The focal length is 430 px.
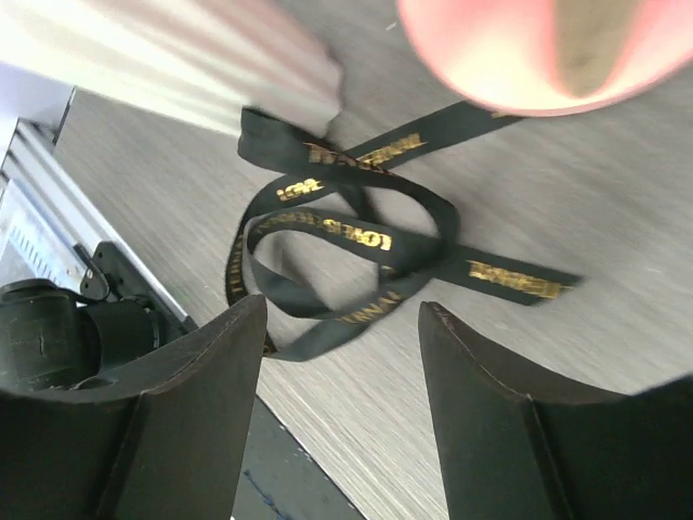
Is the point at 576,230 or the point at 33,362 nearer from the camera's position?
the point at 576,230

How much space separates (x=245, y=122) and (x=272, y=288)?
0.409ft

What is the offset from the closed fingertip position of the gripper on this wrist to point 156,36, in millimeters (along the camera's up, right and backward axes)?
(109, -75, -21)

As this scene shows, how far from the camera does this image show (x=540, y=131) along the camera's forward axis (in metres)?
0.241

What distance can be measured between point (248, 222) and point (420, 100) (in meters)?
0.152

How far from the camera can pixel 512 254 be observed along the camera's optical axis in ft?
0.825

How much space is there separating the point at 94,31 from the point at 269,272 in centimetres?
19.0

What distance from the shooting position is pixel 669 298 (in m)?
0.217

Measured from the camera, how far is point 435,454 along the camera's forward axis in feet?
0.915

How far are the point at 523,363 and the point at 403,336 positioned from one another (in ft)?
0.654

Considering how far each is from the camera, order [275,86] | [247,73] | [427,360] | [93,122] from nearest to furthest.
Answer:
[427,360] → [247,73] → [275,86] → [93,122]

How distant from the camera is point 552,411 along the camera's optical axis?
0.174 ft

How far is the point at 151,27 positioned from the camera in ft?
0.549

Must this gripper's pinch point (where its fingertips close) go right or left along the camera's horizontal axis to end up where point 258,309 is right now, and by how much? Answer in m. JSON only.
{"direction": "left", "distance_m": 0.027}

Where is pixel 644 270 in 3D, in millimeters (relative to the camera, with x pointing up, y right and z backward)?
(-6, 157, -222)

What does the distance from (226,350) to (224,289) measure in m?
0.264

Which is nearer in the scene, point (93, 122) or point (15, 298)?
point (15, 298)

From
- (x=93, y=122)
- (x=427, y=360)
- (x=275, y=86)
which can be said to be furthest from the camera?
(x=93, y=122)

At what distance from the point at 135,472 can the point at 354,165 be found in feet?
0.773

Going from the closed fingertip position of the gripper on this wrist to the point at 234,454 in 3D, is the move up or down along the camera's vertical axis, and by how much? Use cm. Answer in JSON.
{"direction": "down", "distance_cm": 3.3}

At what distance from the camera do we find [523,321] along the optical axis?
0.250 m

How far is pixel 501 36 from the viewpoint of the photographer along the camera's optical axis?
222mm

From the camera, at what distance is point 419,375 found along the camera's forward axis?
0.282 metres

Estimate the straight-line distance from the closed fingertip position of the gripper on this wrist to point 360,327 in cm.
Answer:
14.6

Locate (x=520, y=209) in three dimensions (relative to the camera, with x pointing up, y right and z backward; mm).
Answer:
(29, 101, -248)

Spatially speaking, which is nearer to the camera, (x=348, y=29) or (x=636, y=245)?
(x=636, y=245)

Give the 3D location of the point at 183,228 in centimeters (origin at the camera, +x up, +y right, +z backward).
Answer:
(2.8, -14.6, -37.6)
